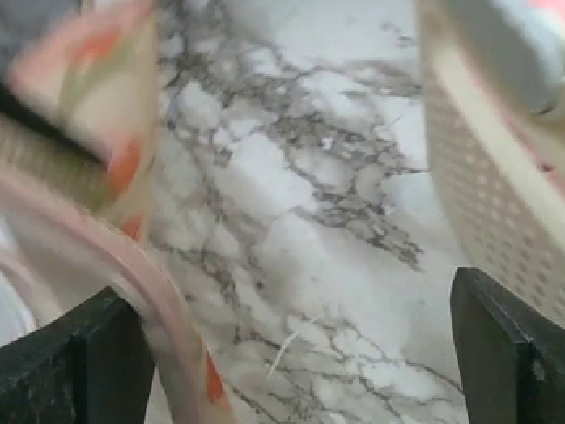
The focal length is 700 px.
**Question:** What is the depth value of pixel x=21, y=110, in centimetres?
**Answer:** I'd say 16 cm.

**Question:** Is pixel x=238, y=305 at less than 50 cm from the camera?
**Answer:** Yep.

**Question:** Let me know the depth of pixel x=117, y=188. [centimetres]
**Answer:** The depth is 18 cm.

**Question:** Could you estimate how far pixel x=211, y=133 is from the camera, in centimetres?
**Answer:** Depth: 41 cm.

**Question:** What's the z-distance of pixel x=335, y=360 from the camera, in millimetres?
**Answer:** 321 mm.

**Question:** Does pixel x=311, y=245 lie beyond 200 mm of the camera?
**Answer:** Yep.

